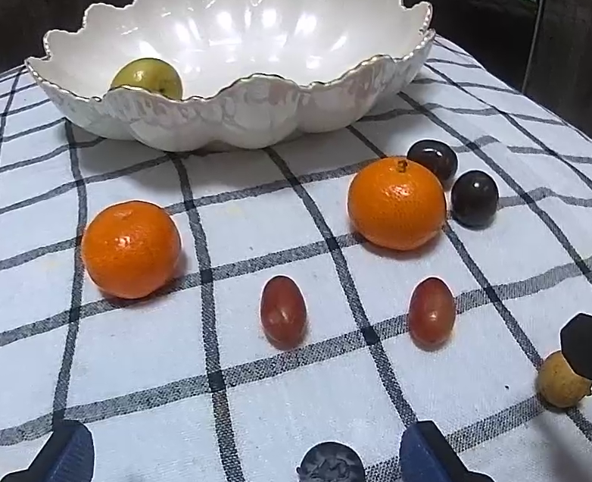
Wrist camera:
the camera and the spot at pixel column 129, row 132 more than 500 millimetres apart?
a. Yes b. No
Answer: b
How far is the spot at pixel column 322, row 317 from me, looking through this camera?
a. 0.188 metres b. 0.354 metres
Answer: a
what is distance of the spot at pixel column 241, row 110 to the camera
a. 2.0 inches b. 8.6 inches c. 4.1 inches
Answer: b
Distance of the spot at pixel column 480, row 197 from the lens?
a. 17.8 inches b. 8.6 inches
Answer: b
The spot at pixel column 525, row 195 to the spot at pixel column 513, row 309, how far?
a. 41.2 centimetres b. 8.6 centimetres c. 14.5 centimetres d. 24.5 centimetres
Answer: b
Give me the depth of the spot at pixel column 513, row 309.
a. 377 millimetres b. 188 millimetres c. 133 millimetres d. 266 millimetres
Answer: b
